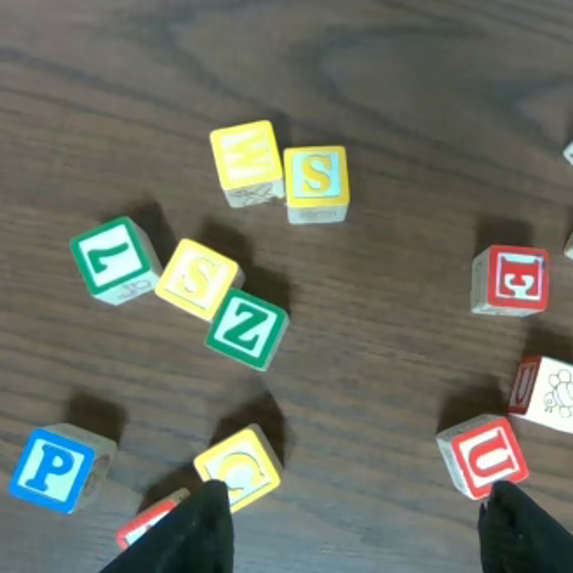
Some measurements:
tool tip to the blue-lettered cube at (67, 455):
200 mm
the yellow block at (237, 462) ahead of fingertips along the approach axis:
128 mm
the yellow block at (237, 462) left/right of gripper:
Left
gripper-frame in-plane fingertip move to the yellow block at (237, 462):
51 mm to the left / 99 mm down
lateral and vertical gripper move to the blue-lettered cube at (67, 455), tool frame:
126 mm to the left / 93 mm down
